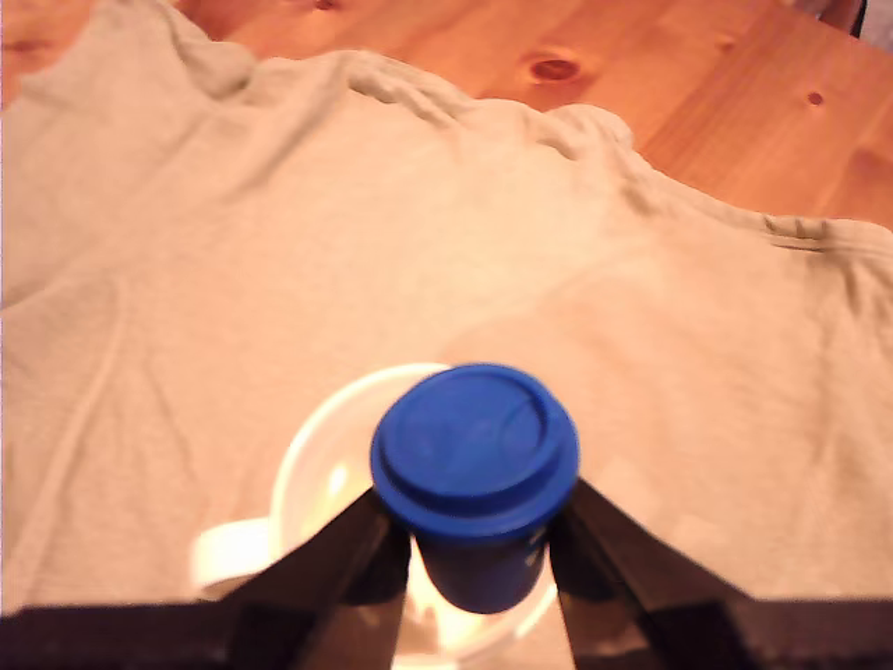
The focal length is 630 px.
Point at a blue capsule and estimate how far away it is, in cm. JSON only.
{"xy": [475, 452], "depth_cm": 10.0}
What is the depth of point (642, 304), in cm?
28.9
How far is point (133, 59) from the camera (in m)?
0.34
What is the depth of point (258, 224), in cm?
29.7
